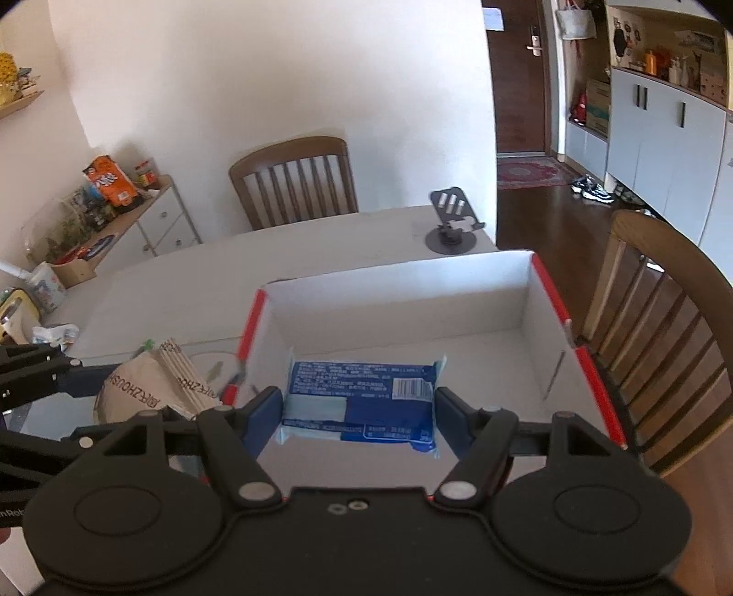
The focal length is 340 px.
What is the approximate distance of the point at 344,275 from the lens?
0.959 feet

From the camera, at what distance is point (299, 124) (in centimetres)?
98.3

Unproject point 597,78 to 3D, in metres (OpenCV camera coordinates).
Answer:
(1.585, -1.583, 1.360)

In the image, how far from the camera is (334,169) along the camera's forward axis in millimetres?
1114

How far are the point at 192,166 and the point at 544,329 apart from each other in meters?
1.269

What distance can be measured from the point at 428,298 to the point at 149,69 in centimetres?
127.3

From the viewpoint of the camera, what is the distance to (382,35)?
755 millimetres

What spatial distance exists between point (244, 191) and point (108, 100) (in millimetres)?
723

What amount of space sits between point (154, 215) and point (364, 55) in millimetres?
835

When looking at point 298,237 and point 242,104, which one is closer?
point 298,237

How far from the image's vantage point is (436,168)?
105.0cm

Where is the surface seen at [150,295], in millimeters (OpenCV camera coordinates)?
(-372, -42, 526)

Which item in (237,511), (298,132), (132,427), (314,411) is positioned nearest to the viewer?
(237,511)

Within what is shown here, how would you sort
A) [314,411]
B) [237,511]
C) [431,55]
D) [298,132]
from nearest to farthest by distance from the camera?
1. [237,511]
2. [314,411]
3. [431,55]
4. [298,132]

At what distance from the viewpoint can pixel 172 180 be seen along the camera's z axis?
104.1 centimetres

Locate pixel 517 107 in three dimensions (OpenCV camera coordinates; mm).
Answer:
(1188, -1568, 1947)

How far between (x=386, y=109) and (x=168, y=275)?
824 millimetres

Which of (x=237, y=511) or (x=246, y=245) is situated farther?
(x=246, y=245)

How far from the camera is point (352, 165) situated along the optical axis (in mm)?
1075

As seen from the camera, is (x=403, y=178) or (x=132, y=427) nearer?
(x=132, y=427)

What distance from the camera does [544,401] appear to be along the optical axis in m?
0.257

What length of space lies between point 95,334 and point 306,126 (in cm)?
88.9

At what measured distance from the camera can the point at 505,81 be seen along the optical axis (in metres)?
1.827
